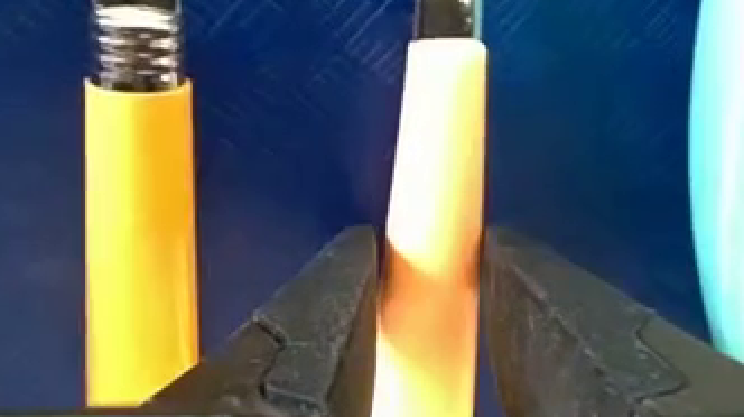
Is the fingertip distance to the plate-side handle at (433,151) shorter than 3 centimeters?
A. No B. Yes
B
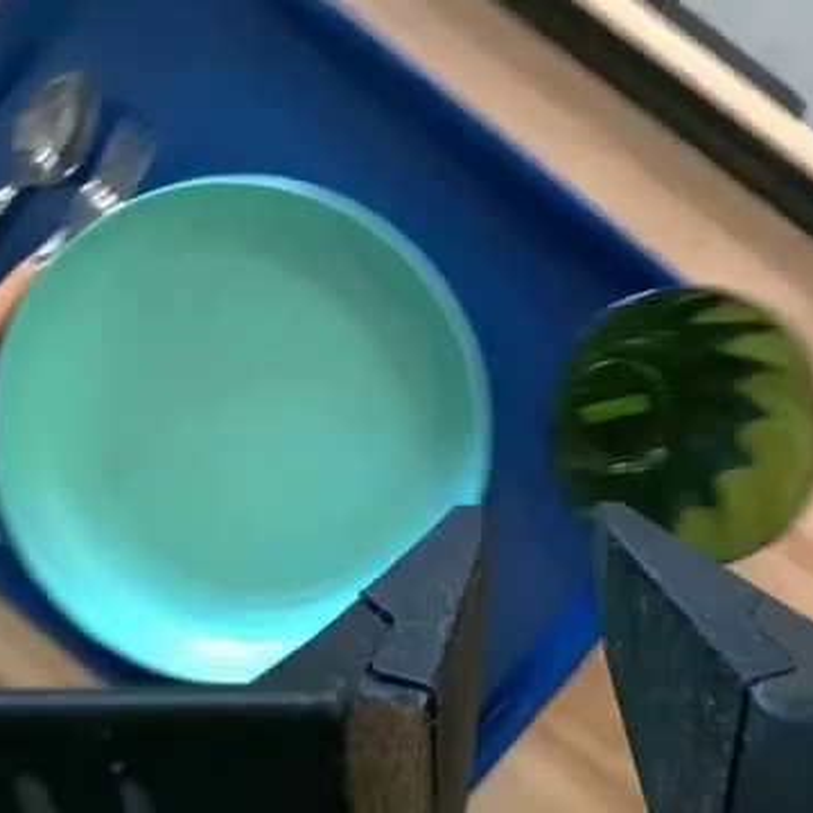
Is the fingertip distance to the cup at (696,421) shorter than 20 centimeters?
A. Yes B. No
A
